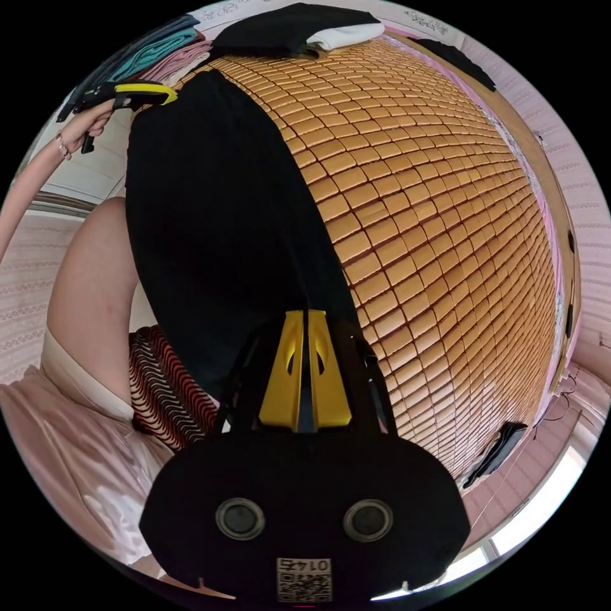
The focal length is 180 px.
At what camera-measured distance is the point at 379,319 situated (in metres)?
0.181

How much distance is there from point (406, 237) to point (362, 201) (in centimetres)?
6.2

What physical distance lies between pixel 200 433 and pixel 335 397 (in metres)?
0.404

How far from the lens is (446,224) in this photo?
6.64 inches

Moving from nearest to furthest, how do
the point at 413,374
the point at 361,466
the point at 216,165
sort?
the point at 361,466, the point at 216,165, the point at 413,374

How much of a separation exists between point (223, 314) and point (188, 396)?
298 mm

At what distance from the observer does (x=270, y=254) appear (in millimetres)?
165

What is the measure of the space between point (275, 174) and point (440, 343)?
27.2 centimetres

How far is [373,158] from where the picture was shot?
0.154 metres

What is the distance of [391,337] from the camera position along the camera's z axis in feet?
0.603

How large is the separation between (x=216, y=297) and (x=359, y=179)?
7.79 inches

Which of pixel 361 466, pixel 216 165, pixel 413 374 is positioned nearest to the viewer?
pixel 361 466

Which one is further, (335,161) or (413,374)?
(413,374)

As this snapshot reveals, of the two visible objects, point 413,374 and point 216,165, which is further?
point 413,374

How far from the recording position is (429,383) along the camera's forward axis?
0.630 ft

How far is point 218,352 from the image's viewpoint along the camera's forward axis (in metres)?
0.182

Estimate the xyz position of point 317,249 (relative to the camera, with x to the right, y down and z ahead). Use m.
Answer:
(0.010, -0.060, 0.166)

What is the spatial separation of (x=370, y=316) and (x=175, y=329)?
21.9 cm

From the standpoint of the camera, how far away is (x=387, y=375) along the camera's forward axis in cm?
19.0

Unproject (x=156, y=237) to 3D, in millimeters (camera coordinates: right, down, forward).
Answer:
(-176, -87, 154)

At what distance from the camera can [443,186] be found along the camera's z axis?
0.523 feet

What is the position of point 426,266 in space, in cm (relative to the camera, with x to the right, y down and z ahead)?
(13.6, -5.1, 17.5)

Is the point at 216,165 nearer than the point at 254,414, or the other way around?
the point at 254,414
